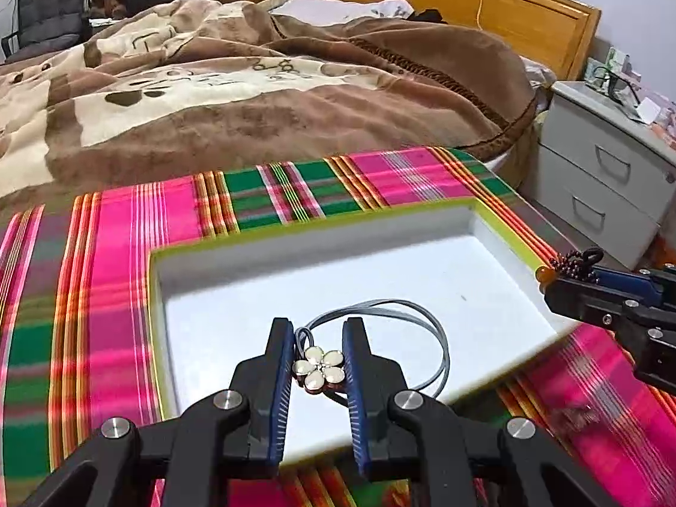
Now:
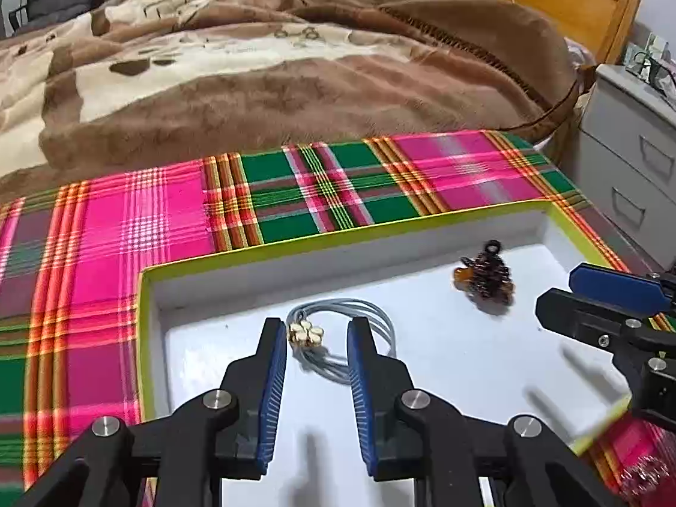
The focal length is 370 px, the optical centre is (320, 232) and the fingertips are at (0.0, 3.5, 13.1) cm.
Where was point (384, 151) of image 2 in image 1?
[340, 167]
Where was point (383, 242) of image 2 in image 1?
[334, 231]
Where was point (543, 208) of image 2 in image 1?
[469, 205]
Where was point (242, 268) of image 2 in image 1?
[226, 250]
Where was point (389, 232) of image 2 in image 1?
[338, 223]
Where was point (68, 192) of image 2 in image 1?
[83, 200]
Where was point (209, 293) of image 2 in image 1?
[200, 269]
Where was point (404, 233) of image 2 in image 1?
[350, 224]
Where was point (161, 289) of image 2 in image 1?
[164, 266]
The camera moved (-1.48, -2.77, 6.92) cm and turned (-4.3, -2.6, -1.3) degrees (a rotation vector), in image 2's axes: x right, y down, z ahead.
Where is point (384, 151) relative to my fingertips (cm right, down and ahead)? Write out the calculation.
In image 1: (340, 167)
Lens distortion: small
Without the rotation = (340, 167) rotated by (4.3, 2.6, 1.3) degrees = (359, 138)
Parallax in x = 359 - 384 = -25 px
Pixels from centre = 359 - 320 = 39 px
Depth = (focal length * move right - pixels from centre * move ahead) / parallax = (370 * (-1.48) - 39 * 6.92) / (-25) = (-547.6 - 269.88) / (-25) = -817.48 / (-25) = 32.7 cm
Right of the camera ≈ 5.9 cm
Down from the camera ≈ -7.4 cm
From the fingertips = (right, down, depth) - fingertips = (5.9, -7.4, 32.7) - (0.0, 3.5, 13.1) = (5.9, -10.9, 19.6) cm
Between the fingers? no
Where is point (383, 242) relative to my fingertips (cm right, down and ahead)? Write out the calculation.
In image 1: (334, 231)
Lens distortion: small
Without the rotation = (334, 231) rotated by (4.3, 2.6, 1.3) degrees = (351, 204)
Parallax in y = 204 - 242 = -38 px
Pixels from centre = 204 - 232 = -28 px
Depth = (focal length * move down - pixels from centre * move ahead) / parallax = (370 * (-2.77) - (-28) * 6.92) / (-38) = (-1024.9 - (-193.76)) / (-38) = -831.14 / (-38) = 21.9 cm
Right of the camera = (x - centre x) * depth / focal length = (383 - 320) * 21.9 / 370 = 3.7 cm
Down from the camera = (y - centre y) * depth / focal length = (242 - 232) * 21.9 / 370 = 0.6 cm
From the fingertips = (right, down, depth) - fingertips = (3.7, 0.6, 21.9) - (0.0, 3.5, 13.1) = (3.7, -2.9, 8.8) cm
Between the fingers? no
